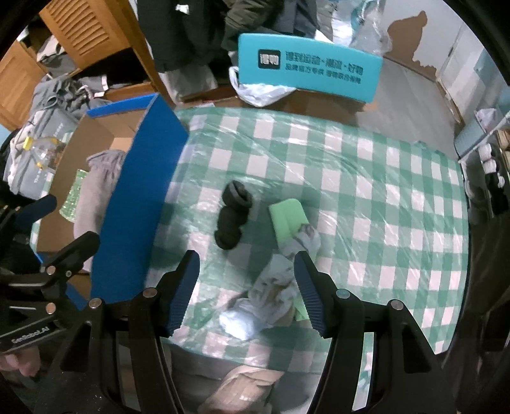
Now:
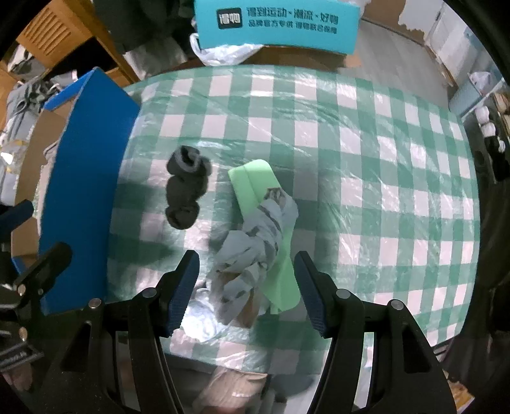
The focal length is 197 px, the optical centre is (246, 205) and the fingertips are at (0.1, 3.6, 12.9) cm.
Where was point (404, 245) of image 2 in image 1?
[399, 272]
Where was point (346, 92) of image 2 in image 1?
[365, 145]
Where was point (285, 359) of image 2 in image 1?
[302, 359]
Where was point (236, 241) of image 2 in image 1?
[278, 262]
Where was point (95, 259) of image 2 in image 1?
[137, 266]
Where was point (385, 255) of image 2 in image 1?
[384, 280]
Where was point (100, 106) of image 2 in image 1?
[159, 131]
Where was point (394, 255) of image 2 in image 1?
[391, 280]
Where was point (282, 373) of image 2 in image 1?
[298, 371]
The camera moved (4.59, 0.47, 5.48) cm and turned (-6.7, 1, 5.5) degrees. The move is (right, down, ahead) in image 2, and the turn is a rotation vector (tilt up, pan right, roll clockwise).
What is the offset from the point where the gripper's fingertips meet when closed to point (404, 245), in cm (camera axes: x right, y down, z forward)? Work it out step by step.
Match in image 1: (399, 272)
Lens distortion: too large to triangulate
Depth by eye ~ 19.1 cm
Right of the camera ~ 20.3 cm
Down from the camera ~ 5.1 cm
From the fingertips = (right, down, depth) - fingertips = (20.3, 5.1, 19.1) - (0.1, 3.6, 12.9) = (20.2, 1.5, 6.2) cm
Between the fingers? no
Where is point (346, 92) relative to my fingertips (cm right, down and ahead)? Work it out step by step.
Match in image 1: (365, 145)
Lens distortion: too large to triangulate
Depth by eye ~ 21.6 cm
Right of the camera ~ 13.9 cm
Down from the camera ~ -15.9 cm
From the fingertips = (right, down, depth) - fingertips = (13.9, -15.9, 21.6) - (0.1, 3.6, 12.9) = (13.8, -19.5, 8.7) cm
Between the fingers? no
